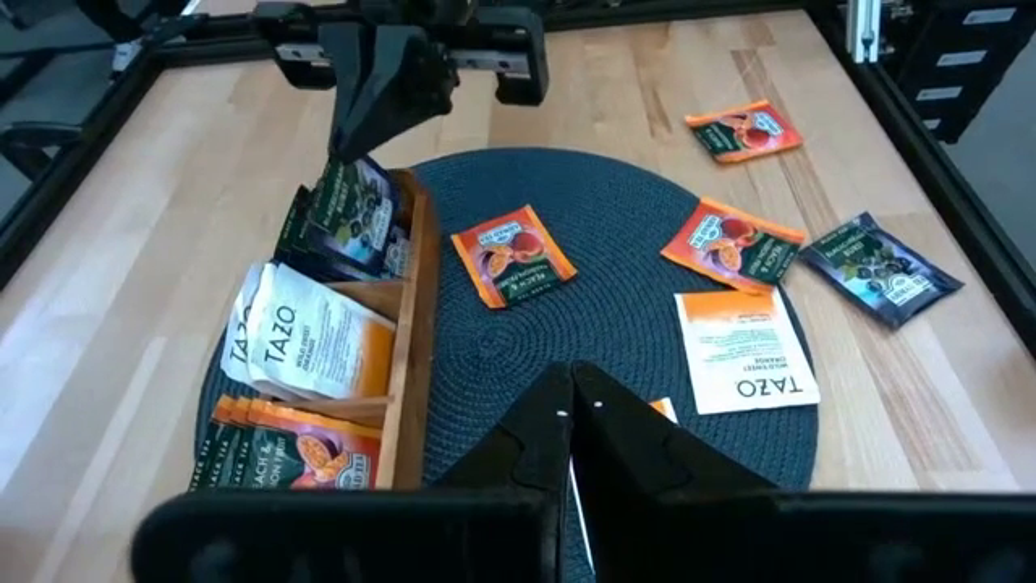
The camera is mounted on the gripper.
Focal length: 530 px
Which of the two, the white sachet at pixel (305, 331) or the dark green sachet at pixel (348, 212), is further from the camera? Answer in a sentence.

Between the dark green sachet at pixel (348, 212) and the white sachet at pixel (305, 331), the one that lies farther from the camera is the dark green sachet.

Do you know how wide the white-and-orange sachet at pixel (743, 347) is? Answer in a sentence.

To fit around the white-and-orange sachet at pixel (743, 347), the fingers should spread 6.8 cm.

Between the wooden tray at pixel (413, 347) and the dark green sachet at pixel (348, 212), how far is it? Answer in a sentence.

As the crow flies, the dark green sachet at pixel (348, 212) to the wooden tray is 10.1 cm.

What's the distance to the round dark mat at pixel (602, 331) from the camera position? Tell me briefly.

The round dark mat sits 33.5 cm from the camera.

